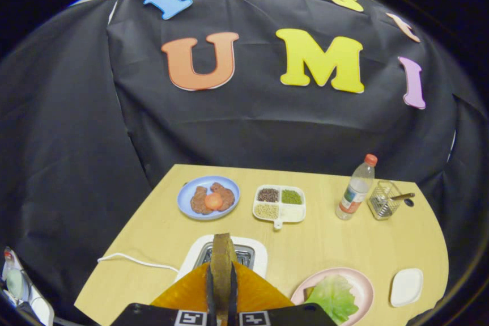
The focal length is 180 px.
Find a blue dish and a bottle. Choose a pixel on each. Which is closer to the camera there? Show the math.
Blue dish: at (205, 181), depth ≈ 64.2 cm
Bottle: at (361, 180), depth ≈ 37.6 cm
Compare the depths: 37.6 < 64.2
Closer to the camera: bottle
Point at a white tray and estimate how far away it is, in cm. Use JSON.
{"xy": [290, 212], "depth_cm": 50.0}
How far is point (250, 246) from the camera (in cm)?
25.6
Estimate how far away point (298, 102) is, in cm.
63.4
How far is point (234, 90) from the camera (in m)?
0.644
